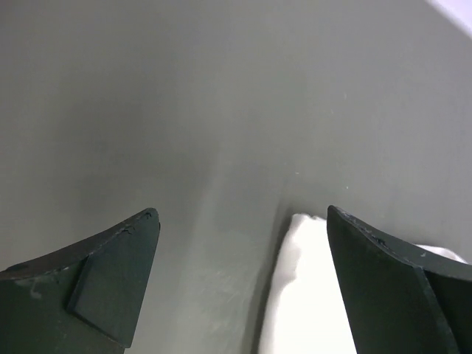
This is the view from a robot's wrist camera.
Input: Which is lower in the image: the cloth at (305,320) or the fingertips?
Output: the cloth at (305,320)
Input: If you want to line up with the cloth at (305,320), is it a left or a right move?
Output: right
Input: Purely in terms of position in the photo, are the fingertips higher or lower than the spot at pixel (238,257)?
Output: higher
